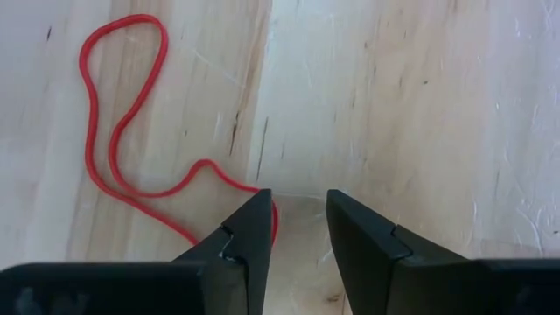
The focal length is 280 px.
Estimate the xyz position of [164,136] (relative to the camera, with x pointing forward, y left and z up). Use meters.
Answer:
(0.119, 0.048, 0.008)

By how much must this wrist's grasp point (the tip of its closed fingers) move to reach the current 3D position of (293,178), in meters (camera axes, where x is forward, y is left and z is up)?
(0.005, 0.005, 0.009)

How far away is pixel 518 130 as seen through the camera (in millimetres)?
111

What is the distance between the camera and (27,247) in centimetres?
11.8

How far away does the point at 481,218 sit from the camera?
109 millimetres

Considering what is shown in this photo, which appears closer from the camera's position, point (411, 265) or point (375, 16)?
point (411, 265)

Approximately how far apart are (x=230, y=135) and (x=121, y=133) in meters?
0.05

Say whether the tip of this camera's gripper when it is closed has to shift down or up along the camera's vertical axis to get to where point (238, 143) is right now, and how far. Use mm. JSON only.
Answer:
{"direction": "up", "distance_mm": 23}

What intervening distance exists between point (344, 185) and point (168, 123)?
0.08m

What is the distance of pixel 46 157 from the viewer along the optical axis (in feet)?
0.40

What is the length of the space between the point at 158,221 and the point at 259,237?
6.0 cm

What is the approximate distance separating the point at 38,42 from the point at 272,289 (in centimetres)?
14.8

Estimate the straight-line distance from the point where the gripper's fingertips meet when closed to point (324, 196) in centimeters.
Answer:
0.9

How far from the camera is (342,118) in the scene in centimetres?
11.6

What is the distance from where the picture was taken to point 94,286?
0.03 meters

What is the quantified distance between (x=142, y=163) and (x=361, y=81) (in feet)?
0.32

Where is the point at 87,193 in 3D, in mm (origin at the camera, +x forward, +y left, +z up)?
(119, 80, -16)

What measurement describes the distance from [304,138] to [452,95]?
6.2 centimetres

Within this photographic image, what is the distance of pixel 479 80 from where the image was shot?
0.374ft

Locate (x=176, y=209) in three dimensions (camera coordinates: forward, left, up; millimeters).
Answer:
(116, 42, -22)

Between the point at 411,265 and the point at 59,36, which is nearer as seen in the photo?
the point at 411,265

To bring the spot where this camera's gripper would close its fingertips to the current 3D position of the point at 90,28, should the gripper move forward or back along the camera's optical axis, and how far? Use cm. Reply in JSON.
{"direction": "forward", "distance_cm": 1.8}

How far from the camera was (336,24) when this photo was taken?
0.12 metres

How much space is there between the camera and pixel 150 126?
0.394ft

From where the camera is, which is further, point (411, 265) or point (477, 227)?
point (477, 227)
